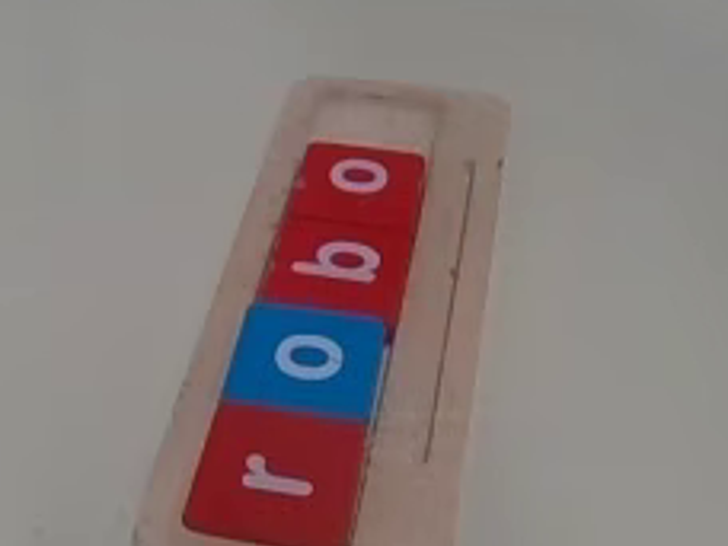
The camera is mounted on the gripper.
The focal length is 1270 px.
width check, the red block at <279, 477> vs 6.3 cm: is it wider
no
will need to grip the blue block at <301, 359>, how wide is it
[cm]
It's about 2.8 cm across.
